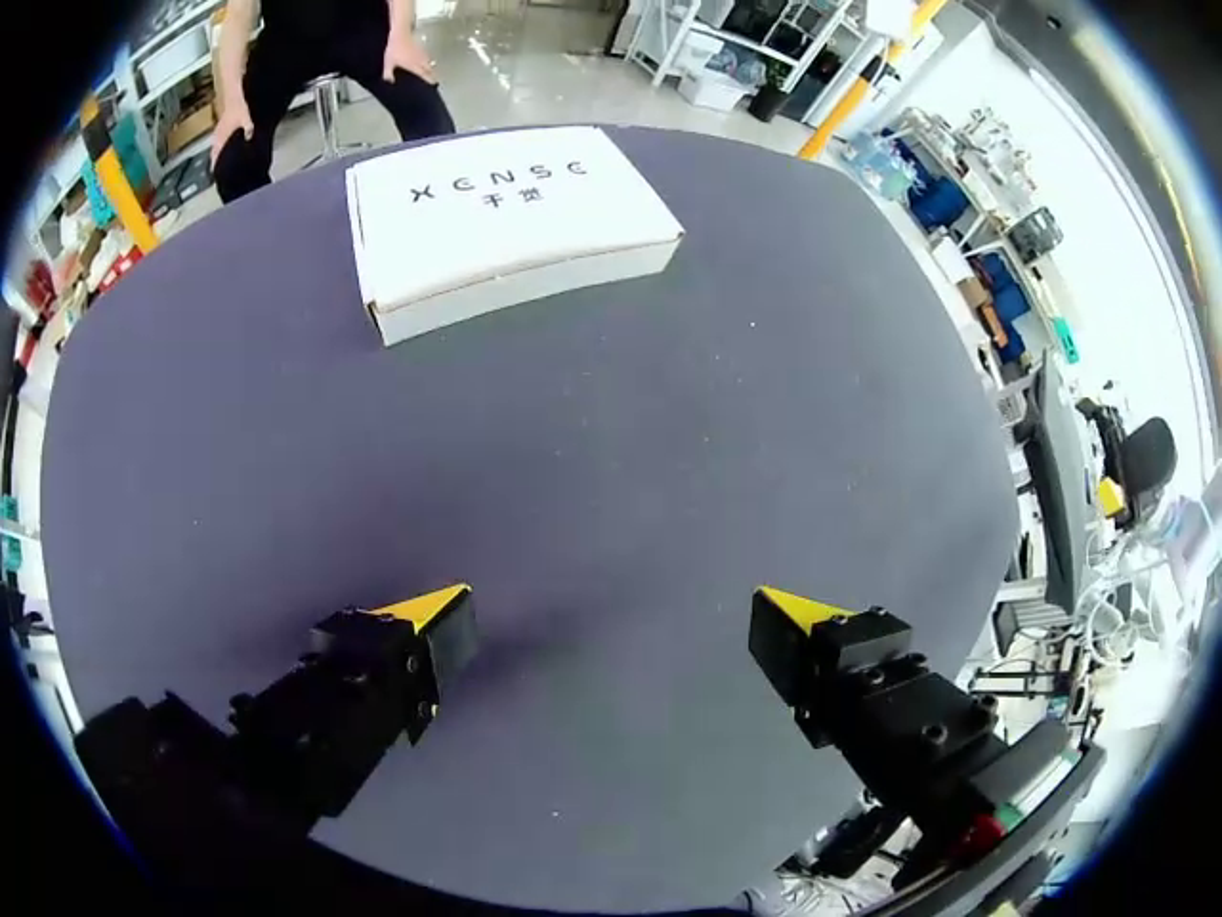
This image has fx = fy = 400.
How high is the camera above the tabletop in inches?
7.9 inches.

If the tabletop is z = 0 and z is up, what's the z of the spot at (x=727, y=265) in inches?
0.0 inches.

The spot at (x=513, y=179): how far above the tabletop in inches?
1.8 inches.

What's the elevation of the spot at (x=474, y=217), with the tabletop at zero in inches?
1.7 inches.

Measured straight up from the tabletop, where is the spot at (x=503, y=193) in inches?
1.7 inches.

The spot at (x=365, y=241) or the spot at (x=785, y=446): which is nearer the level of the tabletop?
The spot at (x=785, y=446).

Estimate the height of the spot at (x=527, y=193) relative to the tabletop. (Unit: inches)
1.8 inches.

